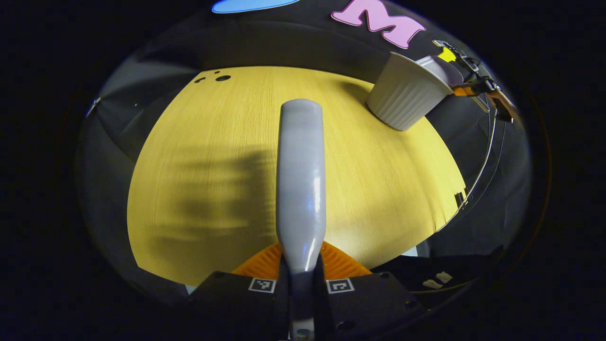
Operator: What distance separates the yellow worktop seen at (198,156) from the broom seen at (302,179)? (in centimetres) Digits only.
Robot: 20.8
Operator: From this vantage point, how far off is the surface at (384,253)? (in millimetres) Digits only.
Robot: 190
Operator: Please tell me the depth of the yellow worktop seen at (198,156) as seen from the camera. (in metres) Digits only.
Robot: 0.208
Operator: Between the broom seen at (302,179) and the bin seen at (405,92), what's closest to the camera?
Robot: broom
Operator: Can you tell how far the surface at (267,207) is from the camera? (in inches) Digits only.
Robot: 7.6
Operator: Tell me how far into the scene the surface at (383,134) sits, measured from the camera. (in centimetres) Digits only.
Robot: 32.5
